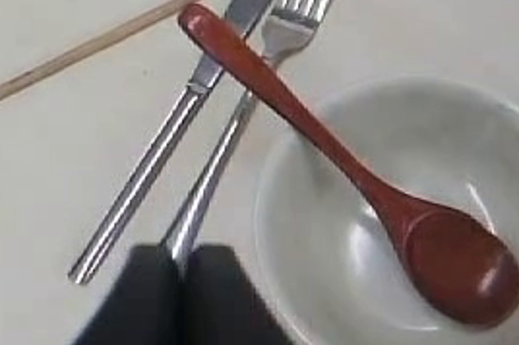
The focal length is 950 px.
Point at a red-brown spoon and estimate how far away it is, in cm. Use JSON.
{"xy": [456, 262], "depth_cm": 38.4}
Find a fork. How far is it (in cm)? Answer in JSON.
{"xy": [293, 24], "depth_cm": 47.8}
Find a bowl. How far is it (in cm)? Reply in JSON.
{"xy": [442, 140], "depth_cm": 41.8}
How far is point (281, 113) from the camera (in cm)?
39.4
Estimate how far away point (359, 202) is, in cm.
43.2
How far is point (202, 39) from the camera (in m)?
0.399
